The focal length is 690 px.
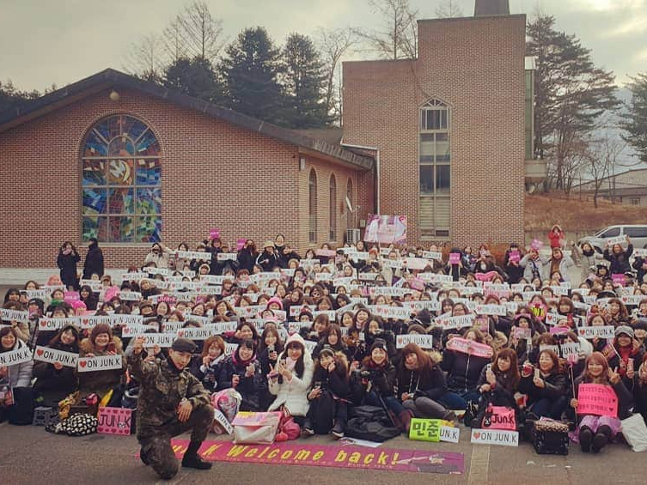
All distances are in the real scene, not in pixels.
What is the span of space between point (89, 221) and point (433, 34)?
16.3 metres

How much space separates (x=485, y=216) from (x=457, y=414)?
22.1 metres

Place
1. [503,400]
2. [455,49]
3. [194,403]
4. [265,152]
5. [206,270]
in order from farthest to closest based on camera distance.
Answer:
1. [455,49]
2. [265,152]
3. [206,270]
4. [503,400]
5. [194,403]

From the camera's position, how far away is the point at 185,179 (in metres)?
22.0

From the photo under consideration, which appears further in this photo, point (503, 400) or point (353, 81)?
point (353, 81)

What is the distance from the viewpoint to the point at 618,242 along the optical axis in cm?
1544

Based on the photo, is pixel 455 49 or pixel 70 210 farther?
pixel 455 49

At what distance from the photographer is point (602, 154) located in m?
63.0

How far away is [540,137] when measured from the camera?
57405 millimetres

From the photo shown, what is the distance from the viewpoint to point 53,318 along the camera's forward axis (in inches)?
380

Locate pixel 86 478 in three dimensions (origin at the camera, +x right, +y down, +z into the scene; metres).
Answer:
(-2.20, 2.20, 6.64)

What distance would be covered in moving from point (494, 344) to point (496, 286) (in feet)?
11.2

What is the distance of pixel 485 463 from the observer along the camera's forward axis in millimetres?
6796

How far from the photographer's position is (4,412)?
28.3 ft

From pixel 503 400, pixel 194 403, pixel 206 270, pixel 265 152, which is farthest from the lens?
pixel 265 152

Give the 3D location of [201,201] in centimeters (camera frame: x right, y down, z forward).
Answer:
(-377, -128, 2187)

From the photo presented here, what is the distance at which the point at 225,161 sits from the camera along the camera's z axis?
21665 millimetres

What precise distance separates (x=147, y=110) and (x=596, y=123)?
160 ft

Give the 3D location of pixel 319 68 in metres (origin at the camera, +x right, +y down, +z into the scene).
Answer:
(-0.31, -13.48, 53.77)

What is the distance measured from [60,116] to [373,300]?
1506cm

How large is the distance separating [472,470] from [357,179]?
23189mm

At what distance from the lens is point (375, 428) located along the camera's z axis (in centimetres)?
774

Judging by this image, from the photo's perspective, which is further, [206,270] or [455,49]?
[455,49]
